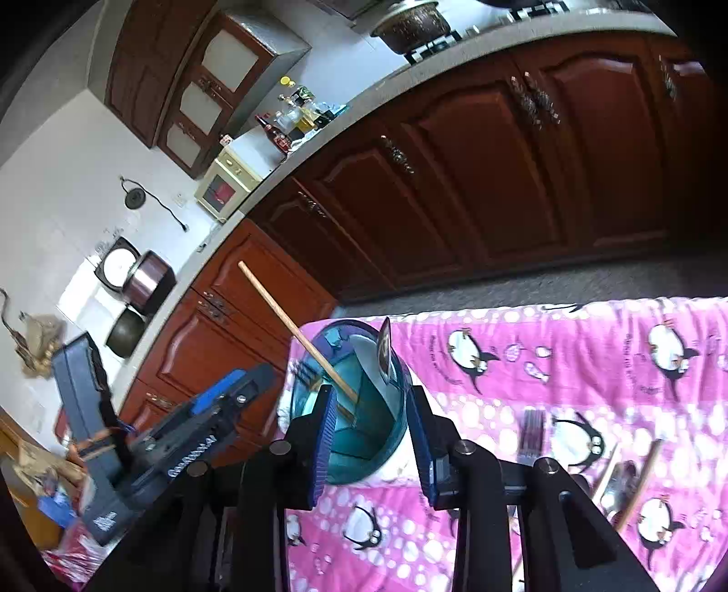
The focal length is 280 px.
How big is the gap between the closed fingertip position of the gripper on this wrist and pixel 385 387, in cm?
10.0

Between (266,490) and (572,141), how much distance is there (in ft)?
2.70

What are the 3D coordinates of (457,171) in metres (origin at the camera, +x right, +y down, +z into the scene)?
(0.255, -0.427, 0.680)

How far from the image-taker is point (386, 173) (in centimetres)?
76.8

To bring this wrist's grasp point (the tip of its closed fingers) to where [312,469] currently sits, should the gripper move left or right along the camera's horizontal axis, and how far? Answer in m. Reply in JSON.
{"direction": "left", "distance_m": 0.017}

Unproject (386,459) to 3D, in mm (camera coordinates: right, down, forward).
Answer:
(13, 87, 165)

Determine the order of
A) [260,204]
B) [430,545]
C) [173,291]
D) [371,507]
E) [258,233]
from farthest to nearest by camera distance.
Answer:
[258,233], [260,204], [173,291], [371,507], [430,545]

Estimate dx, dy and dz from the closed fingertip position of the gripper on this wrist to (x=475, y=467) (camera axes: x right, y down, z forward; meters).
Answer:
(0.030, 0.005, -0.061)

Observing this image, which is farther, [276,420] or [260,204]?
[276,420]

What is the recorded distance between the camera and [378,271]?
1.20m

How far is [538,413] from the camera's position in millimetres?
202

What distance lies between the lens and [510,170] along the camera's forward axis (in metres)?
0.60

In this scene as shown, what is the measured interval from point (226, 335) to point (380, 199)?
80.6 centimetres

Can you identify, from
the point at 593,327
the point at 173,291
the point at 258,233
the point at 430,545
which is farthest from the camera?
the point at 258,233

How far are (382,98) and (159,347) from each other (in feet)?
3.63

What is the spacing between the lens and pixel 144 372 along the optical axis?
2.623 ft

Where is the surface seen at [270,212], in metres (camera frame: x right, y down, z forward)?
(-0.412, -0.474, 1.087)

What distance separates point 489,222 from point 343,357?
75.9 cm

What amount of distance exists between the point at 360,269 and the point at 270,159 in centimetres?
77.9

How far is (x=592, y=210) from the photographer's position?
561 millimetres

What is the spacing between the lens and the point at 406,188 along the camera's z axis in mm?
795

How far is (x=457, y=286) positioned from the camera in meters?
1.14

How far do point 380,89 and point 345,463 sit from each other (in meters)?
0.77

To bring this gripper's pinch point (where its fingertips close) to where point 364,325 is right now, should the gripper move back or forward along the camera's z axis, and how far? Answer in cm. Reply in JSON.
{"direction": "forward", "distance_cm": 8.1}

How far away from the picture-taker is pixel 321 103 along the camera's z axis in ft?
2.78

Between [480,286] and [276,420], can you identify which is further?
[276,420]

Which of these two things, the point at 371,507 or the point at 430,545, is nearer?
the point at 430,545
